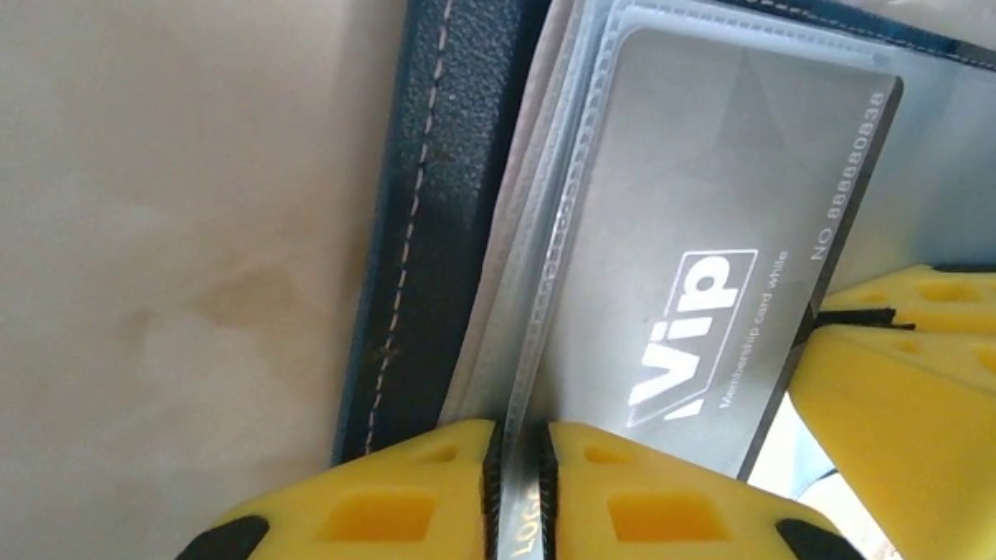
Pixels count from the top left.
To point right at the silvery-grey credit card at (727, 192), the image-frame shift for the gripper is up.
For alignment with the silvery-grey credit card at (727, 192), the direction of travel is right.
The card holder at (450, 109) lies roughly 5.2 cm from the fingertips.
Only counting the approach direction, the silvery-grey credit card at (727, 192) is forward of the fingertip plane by 1.1 cm.
